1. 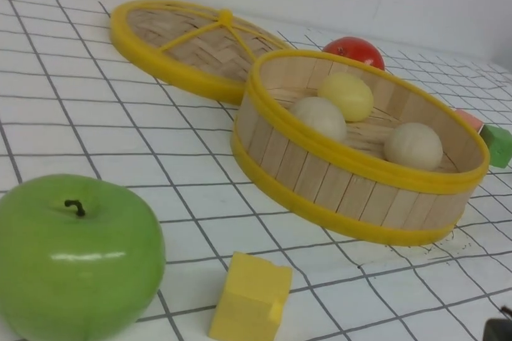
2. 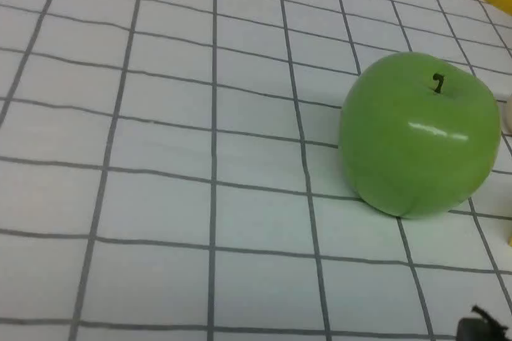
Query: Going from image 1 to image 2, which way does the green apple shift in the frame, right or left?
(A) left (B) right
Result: (B) right
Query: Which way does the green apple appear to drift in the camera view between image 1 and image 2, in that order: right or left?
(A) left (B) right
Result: (B) right
